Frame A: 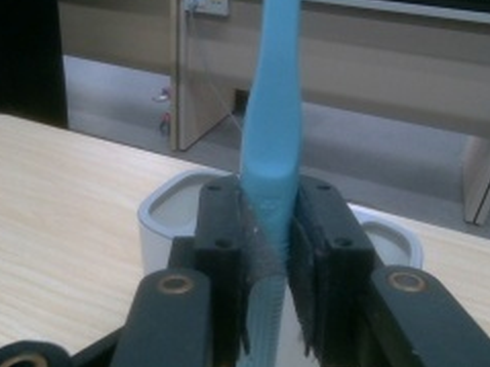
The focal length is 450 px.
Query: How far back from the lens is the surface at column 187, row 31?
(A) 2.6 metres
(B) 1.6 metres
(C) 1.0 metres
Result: (B) 1.6 metres
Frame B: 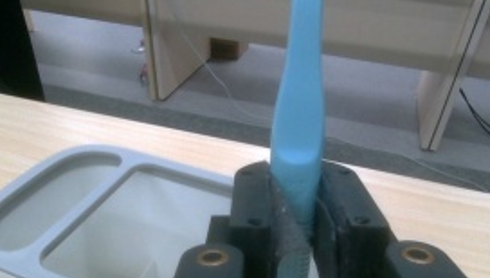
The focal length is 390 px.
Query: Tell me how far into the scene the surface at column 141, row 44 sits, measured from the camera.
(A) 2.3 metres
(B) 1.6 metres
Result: (A) 2.3 metres
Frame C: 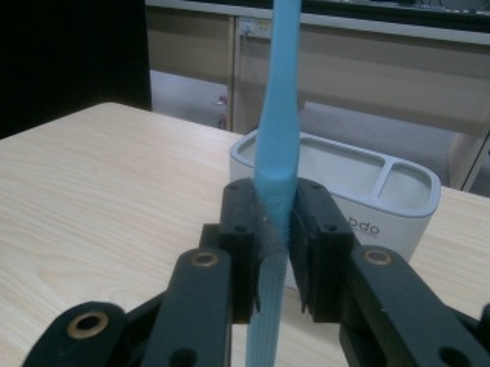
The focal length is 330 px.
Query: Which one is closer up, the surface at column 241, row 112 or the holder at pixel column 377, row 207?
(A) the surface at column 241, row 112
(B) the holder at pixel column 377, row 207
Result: (B) the holder at pixel column 377, row 207
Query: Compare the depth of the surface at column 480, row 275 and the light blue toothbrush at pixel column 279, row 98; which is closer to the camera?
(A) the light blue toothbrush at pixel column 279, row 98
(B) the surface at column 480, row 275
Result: (A) the light blue toothbrush at pixel column 279, row 98
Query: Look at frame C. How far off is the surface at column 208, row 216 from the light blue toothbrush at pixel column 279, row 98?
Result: 0.3 metres
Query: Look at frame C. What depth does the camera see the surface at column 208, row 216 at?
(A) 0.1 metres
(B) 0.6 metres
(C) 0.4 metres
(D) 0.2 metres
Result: (C) 0.4 metres
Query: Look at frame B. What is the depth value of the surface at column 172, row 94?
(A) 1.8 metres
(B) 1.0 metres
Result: (A) 1.8 metres
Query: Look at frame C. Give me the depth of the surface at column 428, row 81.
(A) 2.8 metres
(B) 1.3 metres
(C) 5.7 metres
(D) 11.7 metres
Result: (B) 1.3 metres
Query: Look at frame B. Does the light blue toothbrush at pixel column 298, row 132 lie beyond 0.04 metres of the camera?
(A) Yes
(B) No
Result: (A) Yes
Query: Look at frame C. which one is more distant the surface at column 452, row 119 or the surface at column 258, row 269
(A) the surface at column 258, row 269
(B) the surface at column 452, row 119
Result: (B) the surface at column 452, row 119
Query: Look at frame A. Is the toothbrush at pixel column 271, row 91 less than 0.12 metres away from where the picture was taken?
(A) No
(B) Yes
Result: (B) Yes
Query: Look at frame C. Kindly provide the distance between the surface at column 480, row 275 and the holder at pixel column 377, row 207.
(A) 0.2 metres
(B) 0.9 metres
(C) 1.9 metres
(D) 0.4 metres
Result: (A) 0.2 metres
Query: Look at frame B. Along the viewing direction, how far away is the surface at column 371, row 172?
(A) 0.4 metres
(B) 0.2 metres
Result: (A) 0.4 metres
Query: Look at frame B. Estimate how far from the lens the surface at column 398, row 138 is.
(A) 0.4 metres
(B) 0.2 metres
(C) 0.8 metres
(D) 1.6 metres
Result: (D) 1.6 metres
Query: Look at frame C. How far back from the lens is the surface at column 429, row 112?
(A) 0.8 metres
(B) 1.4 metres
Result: (B) 1.4 metres
